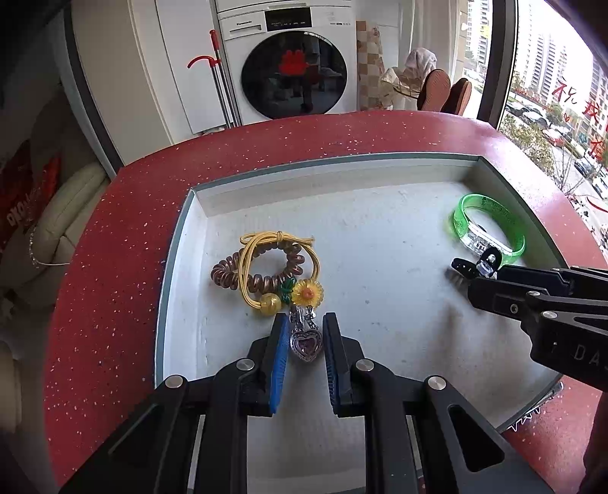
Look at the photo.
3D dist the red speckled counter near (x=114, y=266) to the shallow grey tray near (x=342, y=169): 24.1 centimeters
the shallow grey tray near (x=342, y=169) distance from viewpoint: 18.4 centimeters
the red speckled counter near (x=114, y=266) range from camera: 18.1 centimeters
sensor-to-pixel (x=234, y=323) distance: 13.8 centimeters
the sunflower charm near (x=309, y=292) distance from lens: 13.6 centimeters
